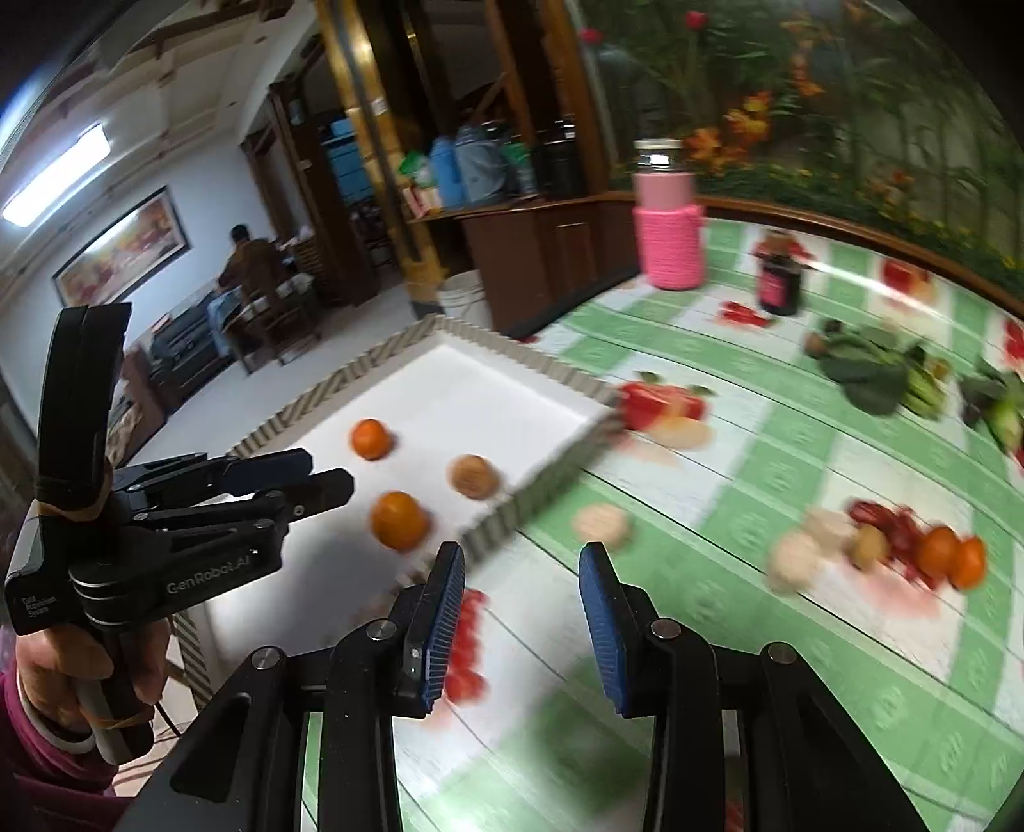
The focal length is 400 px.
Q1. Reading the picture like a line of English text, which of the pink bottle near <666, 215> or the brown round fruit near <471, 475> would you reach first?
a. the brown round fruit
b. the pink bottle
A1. a

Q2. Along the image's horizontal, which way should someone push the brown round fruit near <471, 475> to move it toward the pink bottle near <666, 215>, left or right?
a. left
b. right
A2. b

